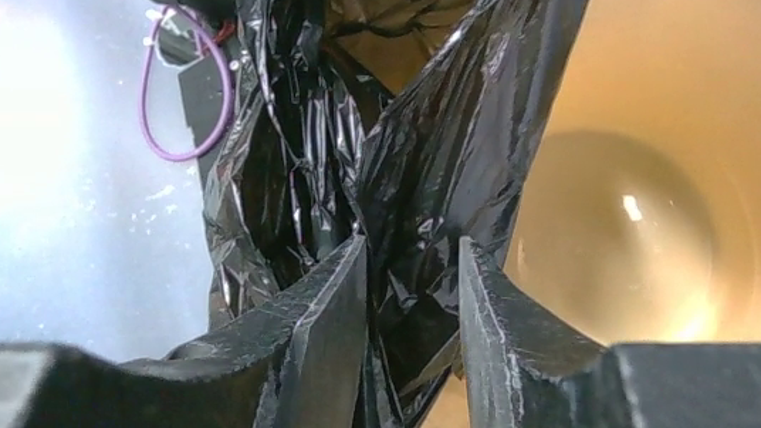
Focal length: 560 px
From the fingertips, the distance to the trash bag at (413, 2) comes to 3 inches.
